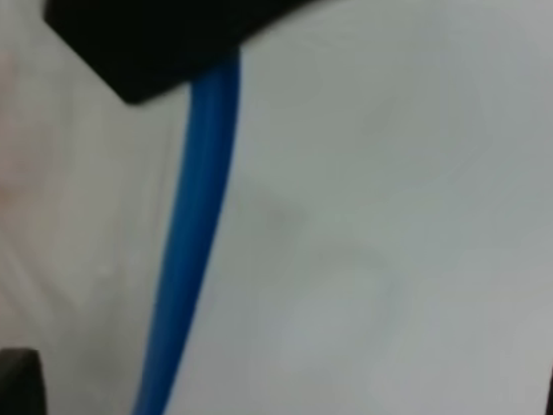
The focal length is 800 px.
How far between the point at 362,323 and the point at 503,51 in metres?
0.106

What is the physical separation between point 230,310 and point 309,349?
0.026 metres

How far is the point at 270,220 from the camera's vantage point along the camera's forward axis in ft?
0.813

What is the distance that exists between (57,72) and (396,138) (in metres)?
0.112

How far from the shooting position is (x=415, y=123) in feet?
0.852

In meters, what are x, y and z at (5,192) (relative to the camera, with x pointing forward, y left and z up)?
(0.248, 0.083, 0.005)

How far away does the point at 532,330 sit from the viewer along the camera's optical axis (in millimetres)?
228

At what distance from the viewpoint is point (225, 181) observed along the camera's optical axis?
0.253 m

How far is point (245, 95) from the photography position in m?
0.267

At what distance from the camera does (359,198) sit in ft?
0.817

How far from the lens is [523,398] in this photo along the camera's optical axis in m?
0.220

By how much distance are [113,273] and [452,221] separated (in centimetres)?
10.2

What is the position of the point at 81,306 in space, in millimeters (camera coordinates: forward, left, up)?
(233, 56, -28)

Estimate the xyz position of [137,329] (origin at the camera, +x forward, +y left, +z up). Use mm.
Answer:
(233, 40, -35)

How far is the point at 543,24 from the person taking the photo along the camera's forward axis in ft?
0.896

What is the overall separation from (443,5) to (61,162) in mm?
138

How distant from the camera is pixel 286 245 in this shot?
244 mm
